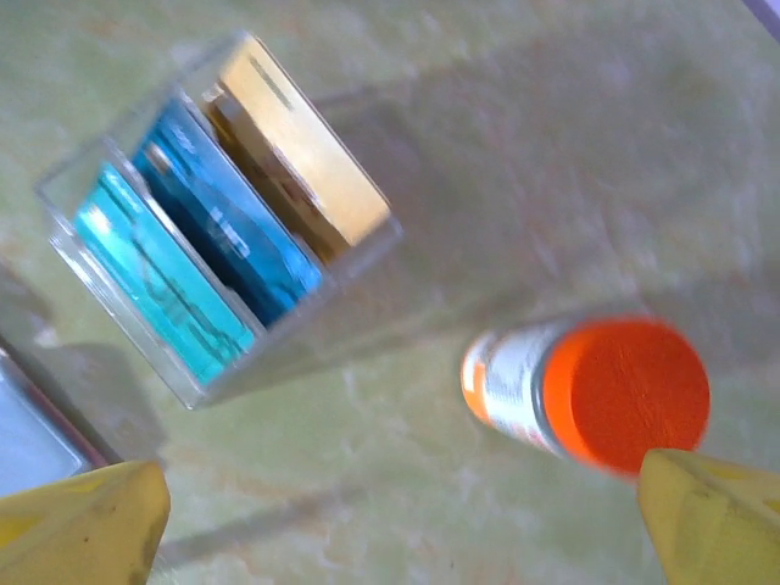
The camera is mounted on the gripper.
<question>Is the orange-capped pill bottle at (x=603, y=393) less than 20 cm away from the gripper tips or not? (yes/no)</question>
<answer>yes</answer>
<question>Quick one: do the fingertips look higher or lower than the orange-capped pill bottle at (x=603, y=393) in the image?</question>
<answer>lower</answer>
